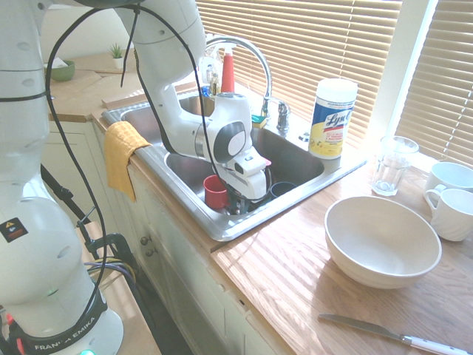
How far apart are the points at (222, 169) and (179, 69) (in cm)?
38.9
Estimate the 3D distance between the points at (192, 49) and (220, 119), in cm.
18.9
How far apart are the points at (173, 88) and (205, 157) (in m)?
0.154
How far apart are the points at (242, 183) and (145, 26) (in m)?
0.431
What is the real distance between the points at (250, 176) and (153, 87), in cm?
29.7
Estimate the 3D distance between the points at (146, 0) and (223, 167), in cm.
48.0
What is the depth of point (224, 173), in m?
0.799
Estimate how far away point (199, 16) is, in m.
0.419
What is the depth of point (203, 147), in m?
0.594
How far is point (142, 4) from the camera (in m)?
0.359
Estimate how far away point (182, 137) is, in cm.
61.3
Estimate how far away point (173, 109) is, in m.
0.601
